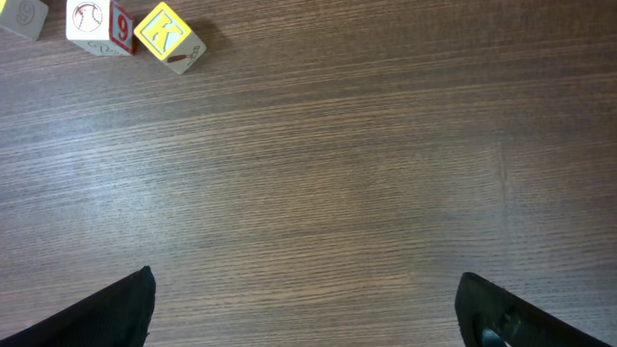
**Question:** Figure out whether the red-and-white cube located at (99, 20) lies left or right of the hand.
**Answer:** left

**Question:** Estimate the sideways and vertical offset of the white cube located at (17, 17) from the gripper's line of sight.
**Answer:** left by 21.1 centimetres, up by 8.0 centimetres

**Question:** How far in front of the end effector tip, along its axis, is the white cube located at (17, 17)?
**Answer:** 18.0 centimetres

**Question:** Give the along-axis distance from the fingertip plane to the red-and-white cube located at (99, 20).
**Answer:** 16.4 centimetres

**Question:** Teleop question: on the wrist feed, do I drive up or down to aim at the red-and-white cube located at (99, 20)?
**Answer:** up

